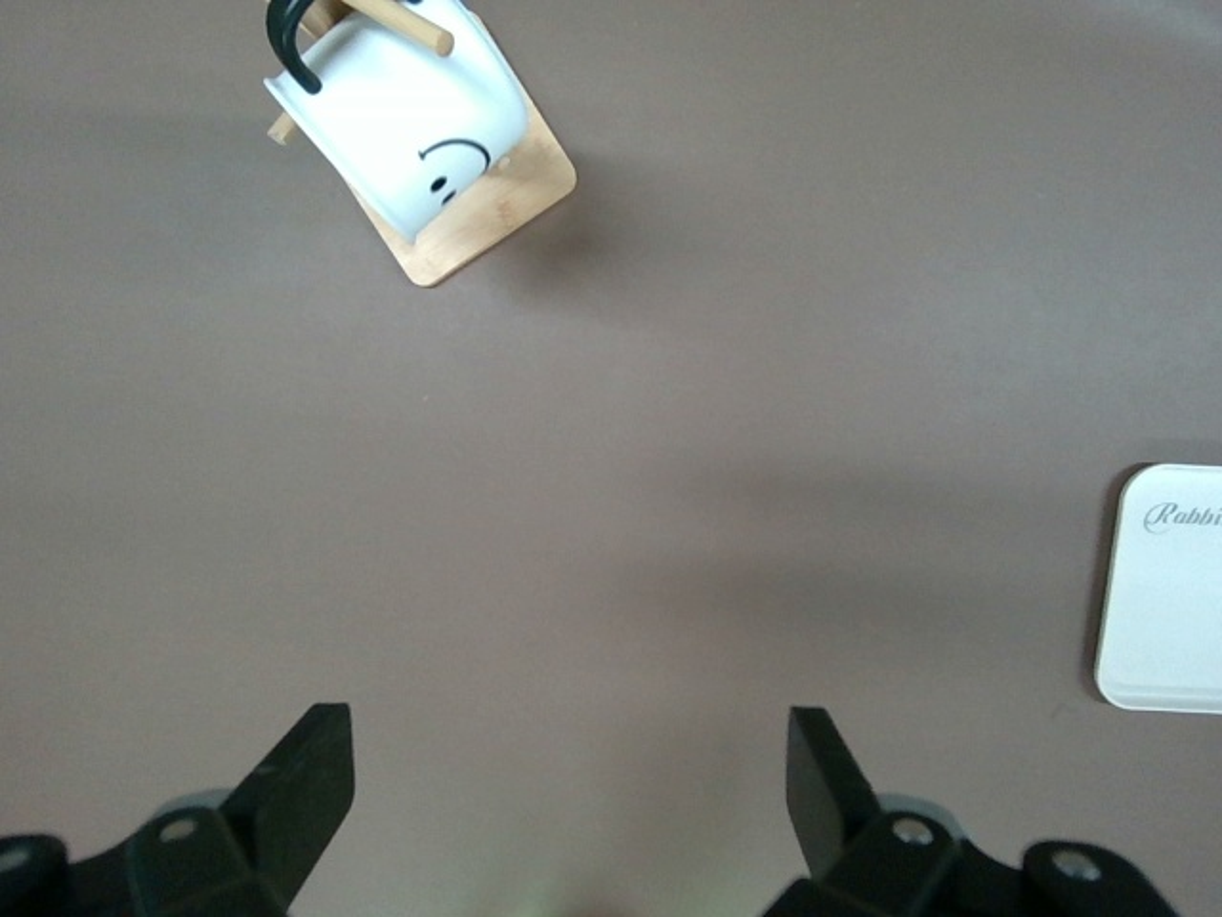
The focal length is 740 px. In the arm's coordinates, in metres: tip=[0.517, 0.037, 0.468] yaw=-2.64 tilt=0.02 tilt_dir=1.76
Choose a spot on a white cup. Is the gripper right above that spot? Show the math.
White cup: at (409, 123)
Where the gripper would land: (608, 482)
Gap right in the image ≈ -0.078 m
Gap up in the image ≈ 0.196 m
Image right, in the arm's axes = (cos(yaw), sin(yaw)) = (cos(-2.64), sin(-2.64)) = (-0.877, -0.481)
Image up, in the arm's axes = (-sin(yaw), cos(yaw)) = (0.481, -0.877)
Move = gap right × image right + gap up × image up = -0.078 × (-0.877, -0.481) + 0.196 × (0.481, -0.877) = (0.163, -0.134) m
New position = tip + move = (0.517, 0.037) + (0.163, -0.134) = (0.680, -0.097) m
Length of the move = √(0.163² + (-0.134)²) = 0.211 m
Lined up (within 0.02 m)? 0.211 ≥ 0.02, so no
